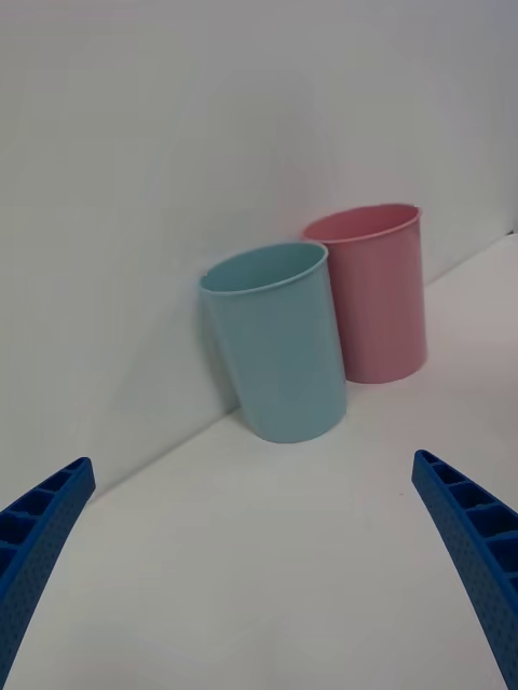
Would the light blue bin at <275, 325> make it through a 0.27 metres-wide passage? Format: JSON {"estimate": true}
So how long's the light blue bin at <275, 325>, in metres? Format: JSON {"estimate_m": 0.266}
